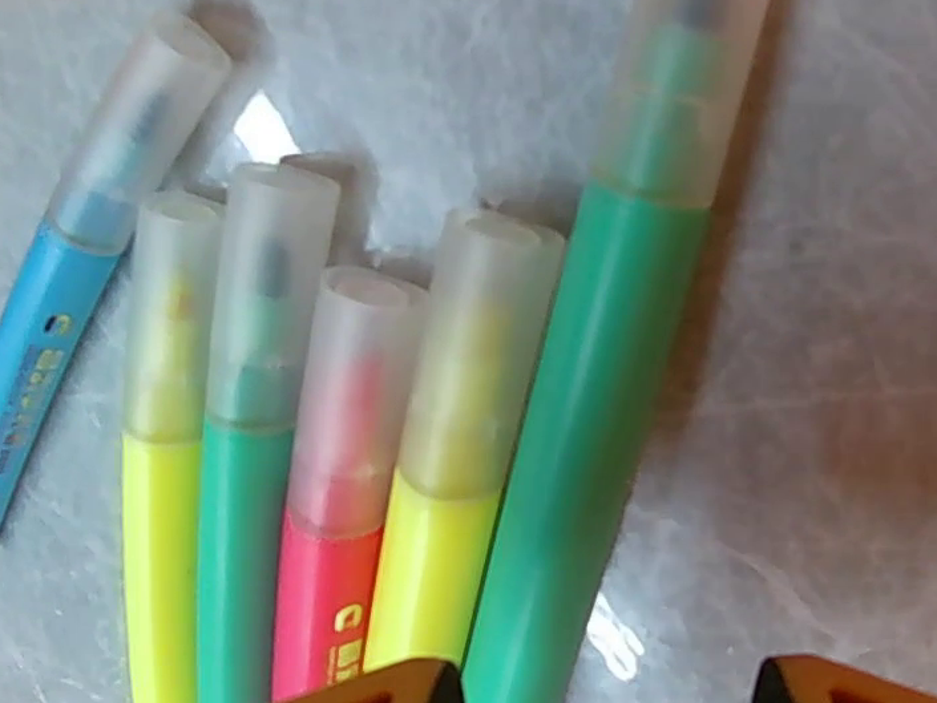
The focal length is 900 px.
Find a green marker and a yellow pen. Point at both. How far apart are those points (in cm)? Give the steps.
Green marker: pixel (698, 13), depth ≈ 10.2 cm
Yellow pen: pixel (497, 263), depth ≈ 10.9 cm
Gap across the image ≈ 3.8 cm
Depth gap = 10.9 − 10.2 = 0.7 cm
Straight-line distance = √(gap across the image² + depth gap²) = √(3.8² + 0.7²) = 3.9 cm
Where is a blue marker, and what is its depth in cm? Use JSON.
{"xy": [172, 75], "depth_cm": 11.2}
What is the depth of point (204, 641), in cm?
12.5
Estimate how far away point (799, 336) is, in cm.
11.1
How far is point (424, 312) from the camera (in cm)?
11.5
